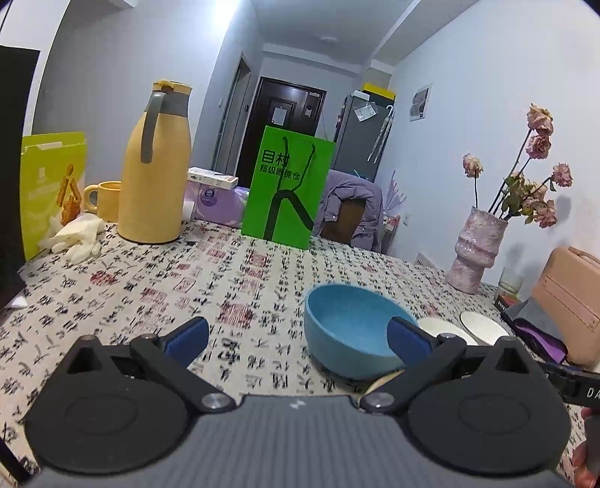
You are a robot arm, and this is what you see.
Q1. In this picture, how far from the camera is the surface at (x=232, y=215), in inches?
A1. 28.3 in

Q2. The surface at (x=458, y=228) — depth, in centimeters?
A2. 141.2 cm

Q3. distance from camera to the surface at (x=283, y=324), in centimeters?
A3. 39.5 cm

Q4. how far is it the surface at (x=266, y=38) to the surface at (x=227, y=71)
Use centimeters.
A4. 169.3 cm

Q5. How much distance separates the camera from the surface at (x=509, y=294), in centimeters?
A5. 70.0 cm

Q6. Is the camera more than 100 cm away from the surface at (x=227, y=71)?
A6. yes

